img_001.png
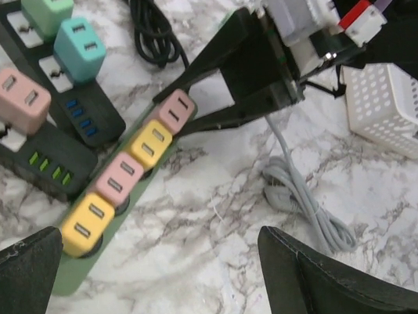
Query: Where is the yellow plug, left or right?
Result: left
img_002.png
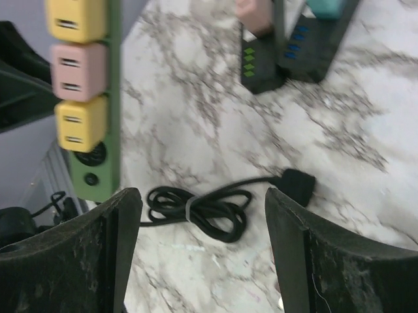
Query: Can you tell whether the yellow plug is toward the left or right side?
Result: left
